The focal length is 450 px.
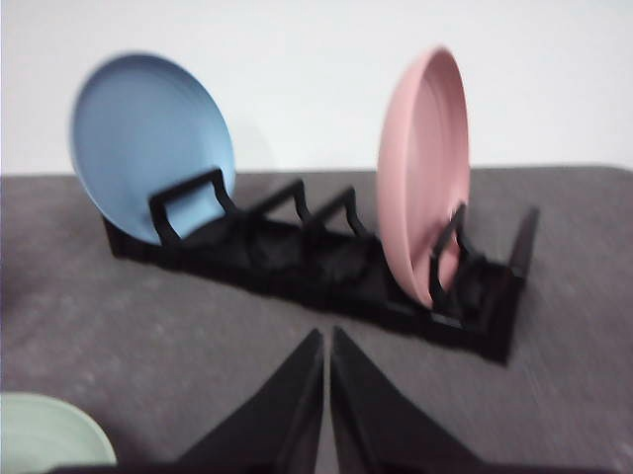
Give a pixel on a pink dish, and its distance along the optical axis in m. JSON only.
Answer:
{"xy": [426, 168], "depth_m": 0.390}

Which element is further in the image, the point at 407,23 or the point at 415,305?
the point at 407,23

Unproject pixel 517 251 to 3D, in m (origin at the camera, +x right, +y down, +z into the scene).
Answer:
(0.134, 0.011, 0.312)

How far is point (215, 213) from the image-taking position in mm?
522

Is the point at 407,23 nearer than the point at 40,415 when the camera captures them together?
No

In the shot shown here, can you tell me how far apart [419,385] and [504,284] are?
89mm

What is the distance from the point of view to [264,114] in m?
0.709

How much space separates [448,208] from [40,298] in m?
0.390

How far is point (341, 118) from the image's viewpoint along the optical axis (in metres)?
0.706

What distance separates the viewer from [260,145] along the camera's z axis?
28.77 inches

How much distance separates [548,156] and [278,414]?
0.751 meters

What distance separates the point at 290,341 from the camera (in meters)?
0.351

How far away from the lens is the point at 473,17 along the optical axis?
0.637 metres

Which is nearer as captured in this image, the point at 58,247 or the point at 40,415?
the point at 40,415

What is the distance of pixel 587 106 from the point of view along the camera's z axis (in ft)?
2.231

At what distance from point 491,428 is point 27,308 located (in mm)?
393

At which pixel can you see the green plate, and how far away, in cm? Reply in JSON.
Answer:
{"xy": [44, 434], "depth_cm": 26.2}

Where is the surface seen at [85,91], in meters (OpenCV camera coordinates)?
(-0.216, -0.130, 0.405)

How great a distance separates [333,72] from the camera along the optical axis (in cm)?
67.7
